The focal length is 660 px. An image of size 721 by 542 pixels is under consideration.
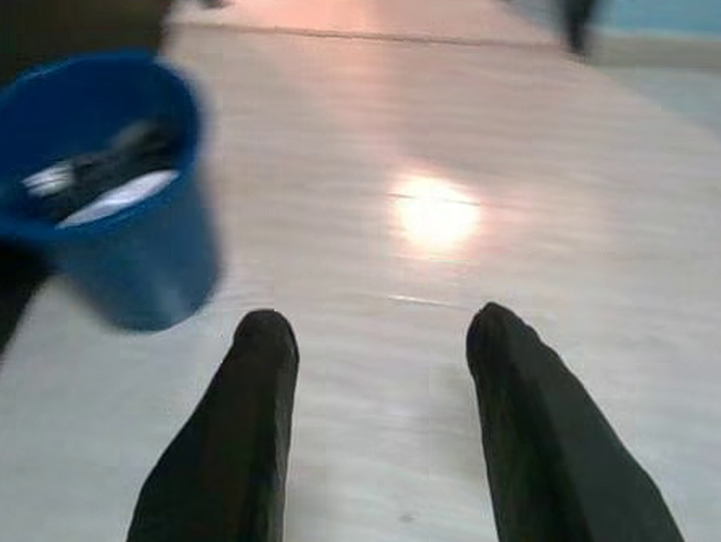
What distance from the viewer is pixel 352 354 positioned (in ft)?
2.734

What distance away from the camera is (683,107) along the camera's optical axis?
1.052 m

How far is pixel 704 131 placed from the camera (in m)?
1.021

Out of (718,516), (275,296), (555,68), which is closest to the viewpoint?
(718,516)

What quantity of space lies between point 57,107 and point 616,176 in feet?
2.549

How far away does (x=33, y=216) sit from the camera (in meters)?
0.784

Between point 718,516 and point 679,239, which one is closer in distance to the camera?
point 718,516

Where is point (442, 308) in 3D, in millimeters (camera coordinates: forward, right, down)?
(864, 106, 48)

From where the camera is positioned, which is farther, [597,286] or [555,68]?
[555,68]

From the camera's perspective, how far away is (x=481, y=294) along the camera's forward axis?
34.45 inches

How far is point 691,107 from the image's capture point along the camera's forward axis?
1051 mm

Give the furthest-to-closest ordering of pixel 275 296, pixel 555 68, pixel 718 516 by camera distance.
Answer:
pixel 555 68 > pixel 275 296 > pixel 718 516

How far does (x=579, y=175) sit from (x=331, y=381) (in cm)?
48.2

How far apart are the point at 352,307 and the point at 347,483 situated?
22.4 centimetres

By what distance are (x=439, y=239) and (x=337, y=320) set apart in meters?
0.185

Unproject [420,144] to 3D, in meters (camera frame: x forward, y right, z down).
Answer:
(1.015, 0.092, -0.196)

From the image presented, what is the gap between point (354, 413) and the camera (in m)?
0.791

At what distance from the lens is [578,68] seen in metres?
1.111

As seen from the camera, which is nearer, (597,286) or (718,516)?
(718,516)

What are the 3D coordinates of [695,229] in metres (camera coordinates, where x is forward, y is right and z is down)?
(0.927, 0.463, -0.058)

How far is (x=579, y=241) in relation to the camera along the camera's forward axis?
0.919 m

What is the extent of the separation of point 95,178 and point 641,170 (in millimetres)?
760

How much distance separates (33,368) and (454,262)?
56.8 centimetres
